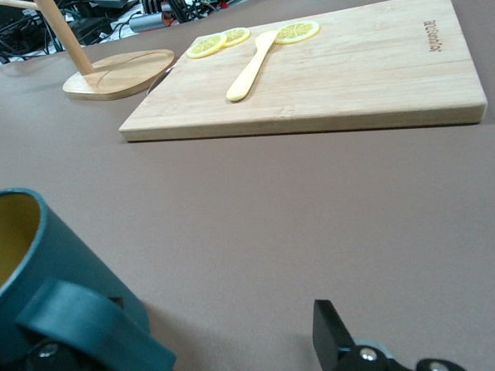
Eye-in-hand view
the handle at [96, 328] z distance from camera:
11.0cm.
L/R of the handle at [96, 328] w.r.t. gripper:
Left.
